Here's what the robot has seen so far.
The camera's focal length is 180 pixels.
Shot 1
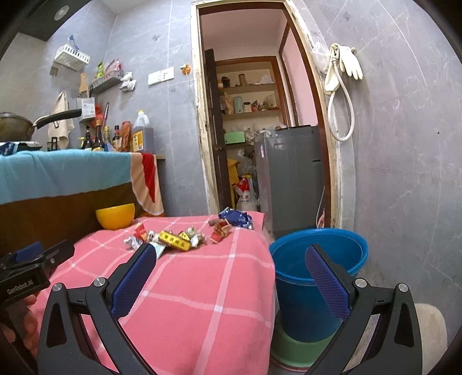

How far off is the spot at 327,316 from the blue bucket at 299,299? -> 10.9 cm
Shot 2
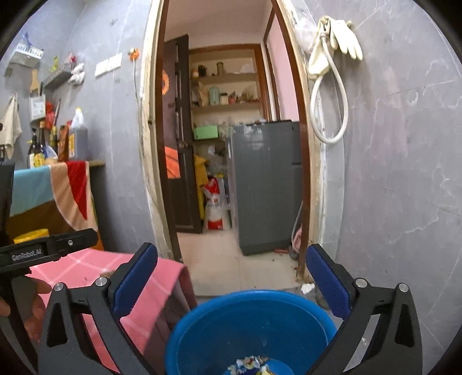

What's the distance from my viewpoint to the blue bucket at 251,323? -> 31.4 cm
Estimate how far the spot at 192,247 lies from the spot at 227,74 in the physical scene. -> 180.4 cm
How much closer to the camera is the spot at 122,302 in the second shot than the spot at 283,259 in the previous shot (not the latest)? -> 41.8 cm
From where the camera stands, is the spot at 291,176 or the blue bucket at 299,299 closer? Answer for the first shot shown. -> the blue bucket at 299,299
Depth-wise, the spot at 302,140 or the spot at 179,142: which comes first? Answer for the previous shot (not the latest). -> the spot at 179,142
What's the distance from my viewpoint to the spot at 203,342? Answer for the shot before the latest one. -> 13.0 cm
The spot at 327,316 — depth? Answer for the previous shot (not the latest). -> 29.9 cm
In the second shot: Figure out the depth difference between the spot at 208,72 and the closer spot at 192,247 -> 39.8 cm
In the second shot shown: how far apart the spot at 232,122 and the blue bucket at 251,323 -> 189.3 cm
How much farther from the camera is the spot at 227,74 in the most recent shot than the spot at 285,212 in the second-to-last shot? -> 38.1 cm
